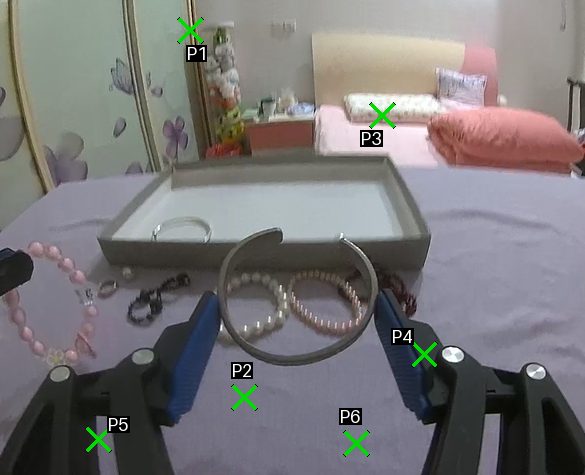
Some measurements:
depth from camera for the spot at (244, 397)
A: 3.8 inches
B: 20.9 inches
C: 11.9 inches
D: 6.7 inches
D
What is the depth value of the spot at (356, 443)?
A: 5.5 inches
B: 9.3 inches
A
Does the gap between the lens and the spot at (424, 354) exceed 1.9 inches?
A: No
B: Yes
B
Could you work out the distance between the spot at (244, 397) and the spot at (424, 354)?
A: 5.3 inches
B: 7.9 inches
A
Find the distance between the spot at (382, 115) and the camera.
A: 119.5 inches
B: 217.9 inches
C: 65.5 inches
C
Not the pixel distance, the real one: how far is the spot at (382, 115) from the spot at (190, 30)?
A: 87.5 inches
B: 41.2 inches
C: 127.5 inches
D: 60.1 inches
D
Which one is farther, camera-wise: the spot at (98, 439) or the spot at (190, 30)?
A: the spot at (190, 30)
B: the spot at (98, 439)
A
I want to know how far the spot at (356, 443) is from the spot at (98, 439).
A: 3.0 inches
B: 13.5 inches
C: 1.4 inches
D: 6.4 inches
D
